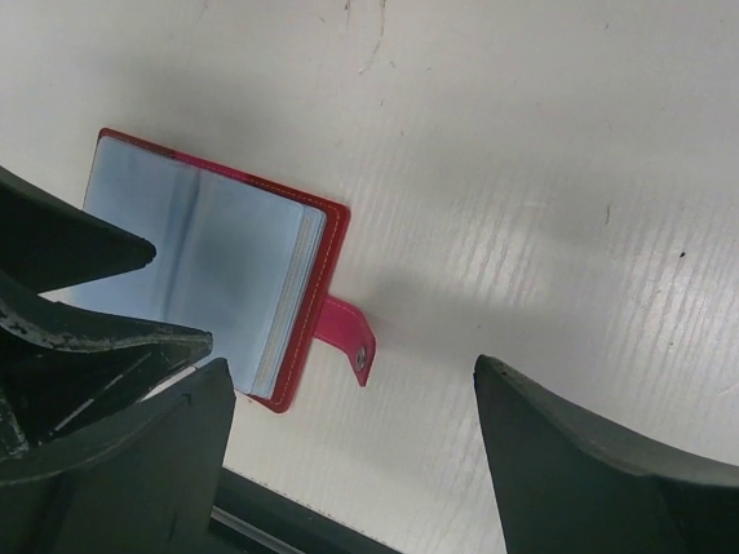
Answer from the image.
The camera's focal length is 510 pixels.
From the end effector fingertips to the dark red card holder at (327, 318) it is 8.5 centimetres.
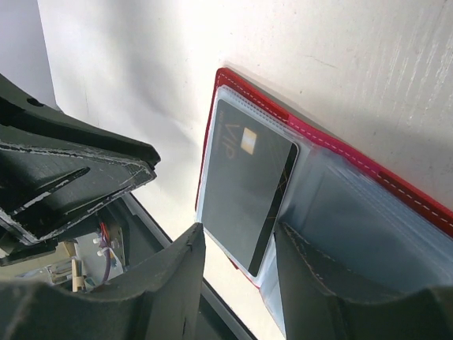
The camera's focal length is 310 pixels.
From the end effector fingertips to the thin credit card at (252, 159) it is 3.6 centimetres.
